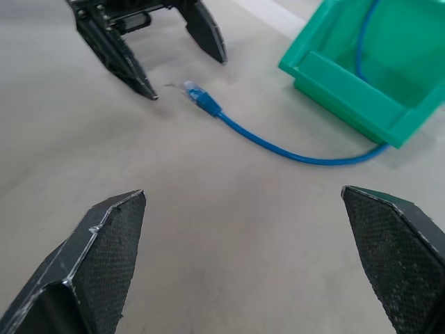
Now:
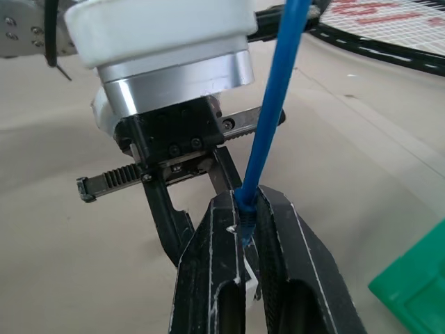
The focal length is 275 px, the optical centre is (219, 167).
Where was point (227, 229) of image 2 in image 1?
on the gripper
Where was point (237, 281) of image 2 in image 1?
on the gripper
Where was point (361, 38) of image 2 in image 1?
out of view
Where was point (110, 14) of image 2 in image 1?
out of view
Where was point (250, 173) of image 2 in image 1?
on the gripper
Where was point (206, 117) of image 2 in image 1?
out of view
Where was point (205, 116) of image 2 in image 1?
out of view
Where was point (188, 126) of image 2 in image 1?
out of view
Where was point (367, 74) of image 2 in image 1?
out of view
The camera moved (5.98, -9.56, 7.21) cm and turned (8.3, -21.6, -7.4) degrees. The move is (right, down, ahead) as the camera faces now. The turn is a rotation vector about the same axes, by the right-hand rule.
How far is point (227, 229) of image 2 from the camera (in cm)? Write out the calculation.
In image 1: it moves with the camera, so can't triangulate
Depth by eye ~ 7.0 cm
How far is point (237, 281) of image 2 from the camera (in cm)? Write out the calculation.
In image 1: it moves with the camera, so can't triangulate
Depth by eye ~ 5.8 cm
